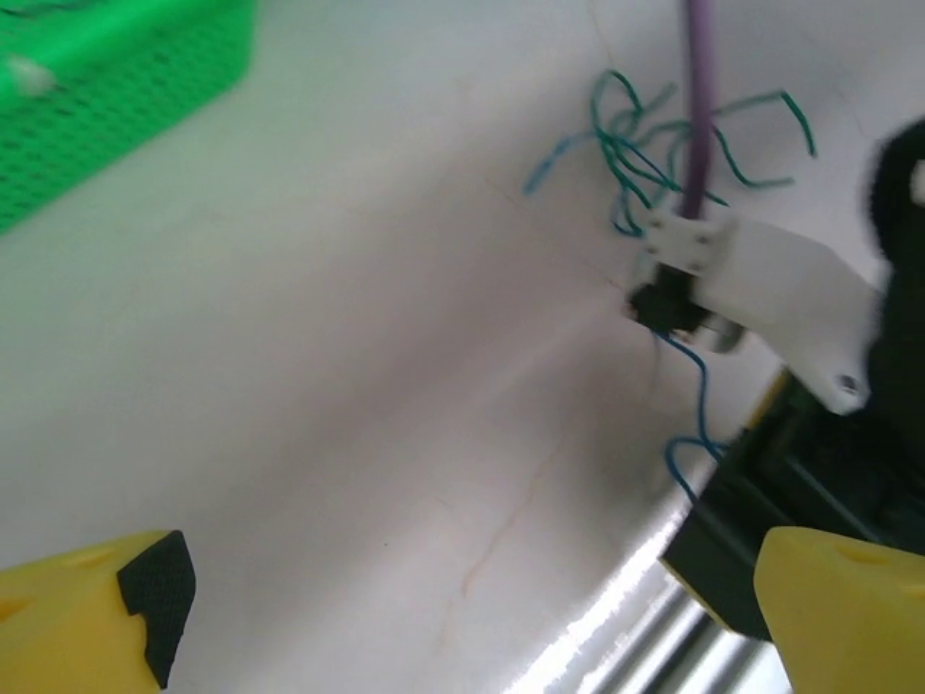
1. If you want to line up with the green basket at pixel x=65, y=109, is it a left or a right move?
Easy: left.
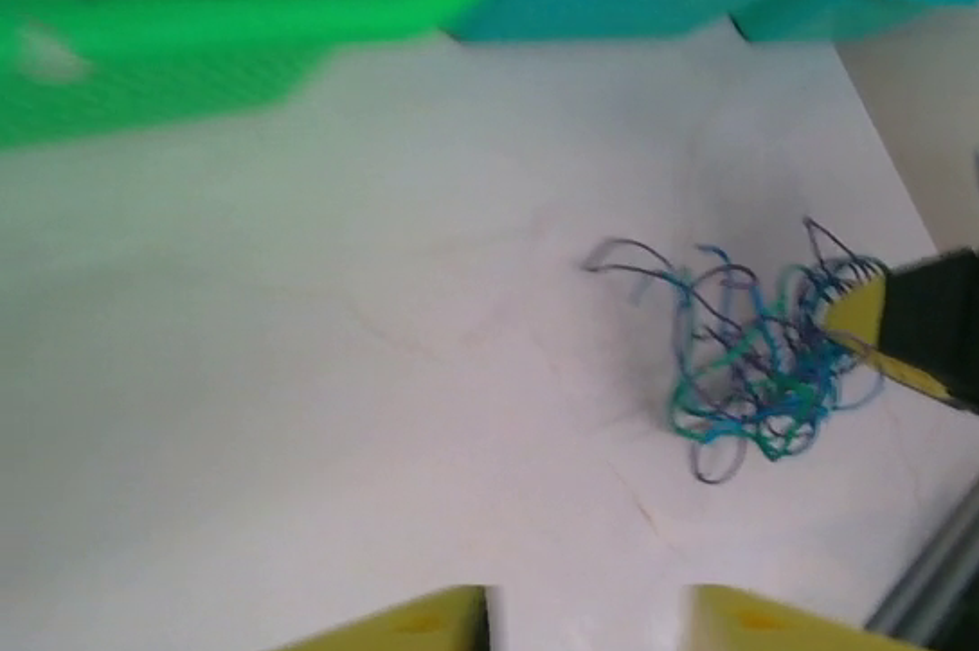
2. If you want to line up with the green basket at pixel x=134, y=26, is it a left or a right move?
Easy: left.
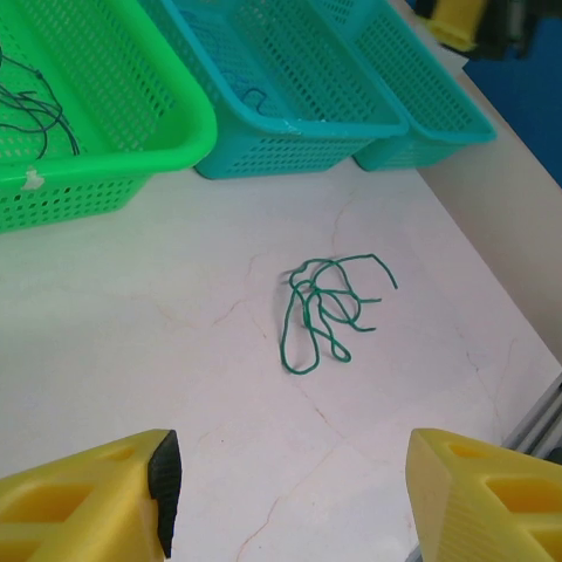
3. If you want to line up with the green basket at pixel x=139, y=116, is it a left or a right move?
Easy: left.
